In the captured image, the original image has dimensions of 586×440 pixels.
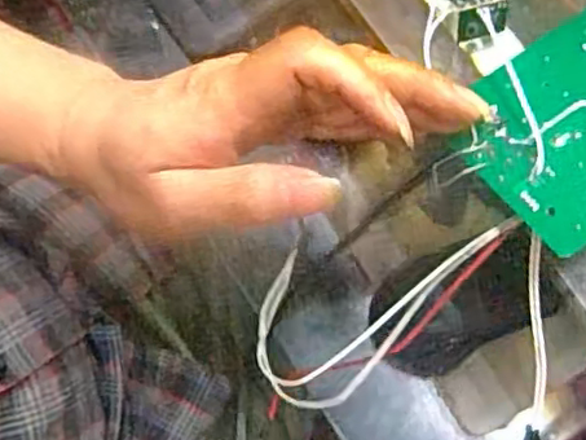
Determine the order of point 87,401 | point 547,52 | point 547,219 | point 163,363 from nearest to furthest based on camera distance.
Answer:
point 547,219 < point 547,52 < point 87,401 < point 163,363

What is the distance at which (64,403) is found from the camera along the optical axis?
39.1 centimetres

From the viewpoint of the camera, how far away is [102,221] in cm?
53.3

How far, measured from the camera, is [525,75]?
0.33m

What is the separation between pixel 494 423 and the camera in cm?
40.9

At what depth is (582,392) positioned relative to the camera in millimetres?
421

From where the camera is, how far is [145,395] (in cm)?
50.5

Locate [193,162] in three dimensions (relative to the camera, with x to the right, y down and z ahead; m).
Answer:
(-0.038, -0.022, 0.315)

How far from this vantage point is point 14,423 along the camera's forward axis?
1.172ft

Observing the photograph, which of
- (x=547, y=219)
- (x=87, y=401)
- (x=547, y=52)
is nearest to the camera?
(x=547, y=219)

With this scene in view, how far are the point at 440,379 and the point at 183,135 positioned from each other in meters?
0.21

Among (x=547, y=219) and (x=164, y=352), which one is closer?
(x=547, y=219)

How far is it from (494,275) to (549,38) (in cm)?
12.8

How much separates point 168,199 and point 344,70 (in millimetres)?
86

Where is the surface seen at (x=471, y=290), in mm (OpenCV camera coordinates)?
(96, 38, 410)

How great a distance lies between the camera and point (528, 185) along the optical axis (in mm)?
303

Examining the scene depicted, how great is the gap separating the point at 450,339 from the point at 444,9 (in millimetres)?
175

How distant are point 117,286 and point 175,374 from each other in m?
0.07

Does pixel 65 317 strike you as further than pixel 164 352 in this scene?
No

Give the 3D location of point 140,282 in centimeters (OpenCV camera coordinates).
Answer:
(-9.7, 4.1, 52.1)

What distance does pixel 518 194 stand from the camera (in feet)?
0.99

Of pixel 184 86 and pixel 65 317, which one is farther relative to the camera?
pixel 65 317

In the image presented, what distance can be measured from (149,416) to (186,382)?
30 millimetres
